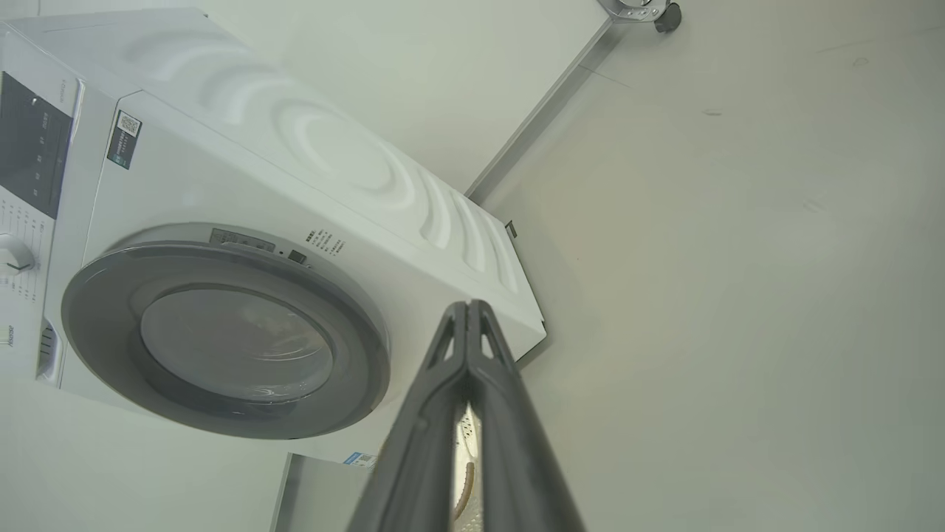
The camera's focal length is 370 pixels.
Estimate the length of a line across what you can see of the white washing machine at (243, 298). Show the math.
Real span ≈ 65.1 cm
Edge pixels: (211, 430), (296, 82)
Span in pixels = √((296 − 211)² + (430 − 82)²) = 358 px
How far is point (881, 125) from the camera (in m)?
0.414
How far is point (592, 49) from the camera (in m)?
1.087
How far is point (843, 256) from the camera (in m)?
0.394
